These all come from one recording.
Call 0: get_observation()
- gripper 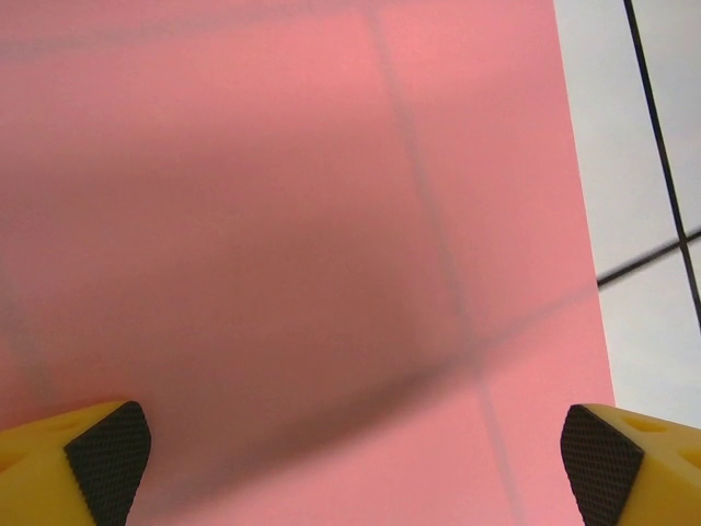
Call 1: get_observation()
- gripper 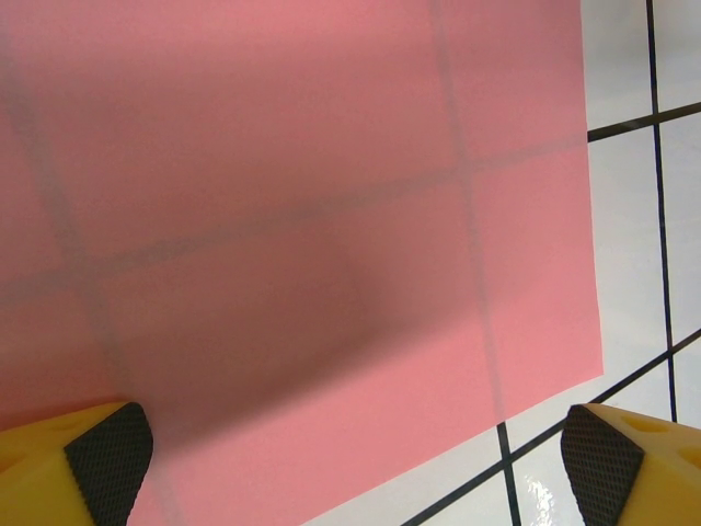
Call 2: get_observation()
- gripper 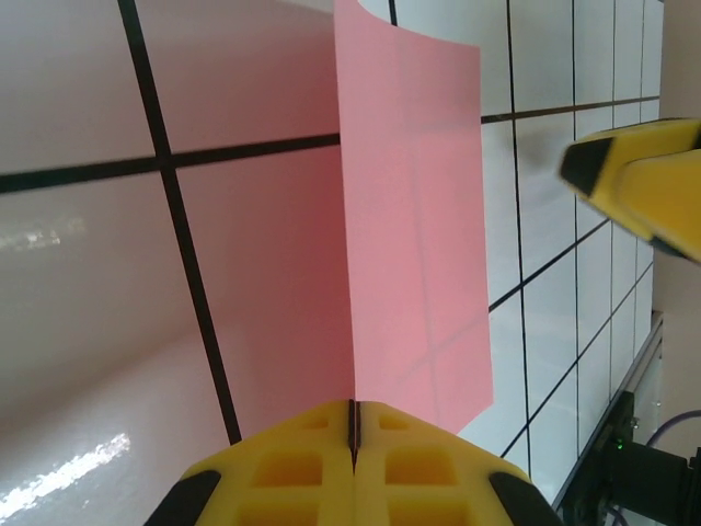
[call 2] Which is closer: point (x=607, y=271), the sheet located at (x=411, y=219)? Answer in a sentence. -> Comparing point (x=607, y=271) and the sheet located at (x=411, y=219), the smaller distance from the camera belongs to the sheet located at (x=411, y=219).
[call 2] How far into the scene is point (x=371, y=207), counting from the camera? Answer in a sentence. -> From where the picture was taken, point (x=371, y=207) is about 6.4 in away.
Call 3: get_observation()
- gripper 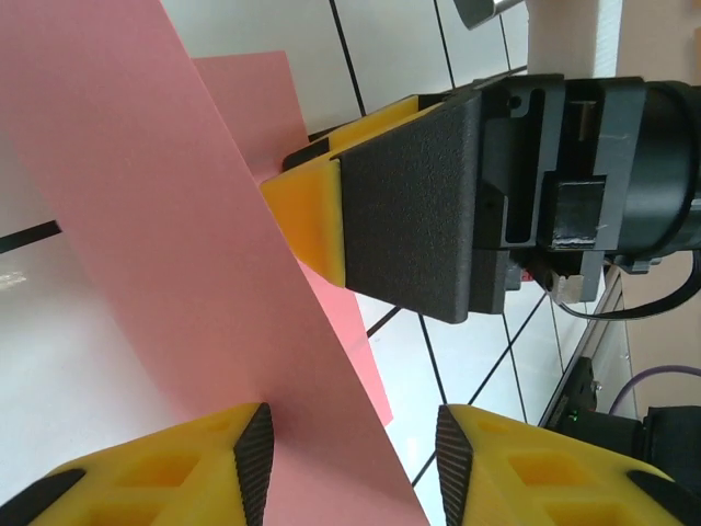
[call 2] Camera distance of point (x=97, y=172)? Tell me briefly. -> Measured from the camera, point (x=97, y=172) is 3.8 in away.
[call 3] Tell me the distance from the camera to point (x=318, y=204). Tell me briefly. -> The depth of point (x=318, y=204) is 4.6 in.
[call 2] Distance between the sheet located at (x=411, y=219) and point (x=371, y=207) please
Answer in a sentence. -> From the sheet located at (x=411, y=219) to point (x=371, y=207) it is 1.0 in.
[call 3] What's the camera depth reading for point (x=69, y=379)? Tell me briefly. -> The camera sees point (x=69, y=379) at a depth of 5.0 in.
